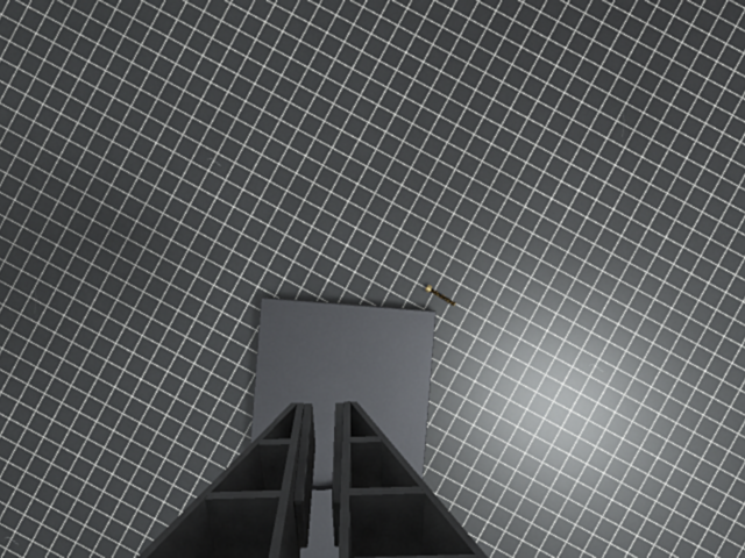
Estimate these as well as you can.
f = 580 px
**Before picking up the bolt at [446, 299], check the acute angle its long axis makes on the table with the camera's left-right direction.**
31°

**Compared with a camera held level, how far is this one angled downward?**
89°

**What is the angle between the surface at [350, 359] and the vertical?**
90°

